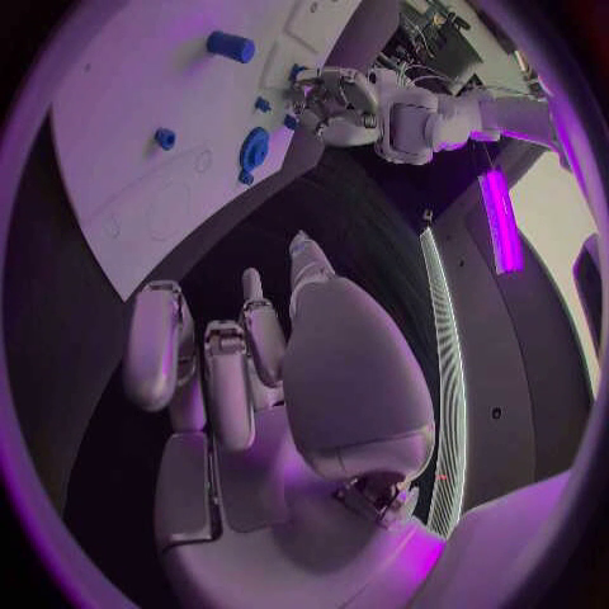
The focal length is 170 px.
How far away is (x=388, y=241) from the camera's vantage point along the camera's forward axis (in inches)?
55.65

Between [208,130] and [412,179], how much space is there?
2561mm

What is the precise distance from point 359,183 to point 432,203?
3.946 feet

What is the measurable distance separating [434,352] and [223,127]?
5.711 feet

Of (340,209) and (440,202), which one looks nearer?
(340,209)

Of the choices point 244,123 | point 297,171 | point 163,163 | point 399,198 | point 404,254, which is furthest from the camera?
point 399,198

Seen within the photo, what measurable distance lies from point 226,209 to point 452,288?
6.500ft

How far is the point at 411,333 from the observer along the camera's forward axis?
1.095m

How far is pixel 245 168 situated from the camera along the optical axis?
0.233 meters

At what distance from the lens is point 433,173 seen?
1.554 metres

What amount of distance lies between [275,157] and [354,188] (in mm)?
1464

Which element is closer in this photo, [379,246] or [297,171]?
[297,171]

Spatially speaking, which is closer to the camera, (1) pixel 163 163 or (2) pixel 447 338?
(1) pixel 163 163

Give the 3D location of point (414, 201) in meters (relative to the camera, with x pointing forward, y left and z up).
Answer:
(1.902, -1.605, 1.156)

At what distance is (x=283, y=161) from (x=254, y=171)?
0.460 feet

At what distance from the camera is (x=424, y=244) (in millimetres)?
1954

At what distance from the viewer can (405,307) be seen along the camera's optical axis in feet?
3.811

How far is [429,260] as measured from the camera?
1759mm

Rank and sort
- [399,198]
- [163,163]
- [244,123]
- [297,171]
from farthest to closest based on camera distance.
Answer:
[399,198] → [297,171] → [244,123] → [163,163]

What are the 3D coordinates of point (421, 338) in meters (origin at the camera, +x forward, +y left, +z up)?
(1.155, -0.984, -0.218)

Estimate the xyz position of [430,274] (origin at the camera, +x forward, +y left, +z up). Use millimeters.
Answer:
(1659, -1556, 281)

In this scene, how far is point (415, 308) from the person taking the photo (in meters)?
1.241

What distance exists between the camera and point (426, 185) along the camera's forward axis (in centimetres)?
169.4
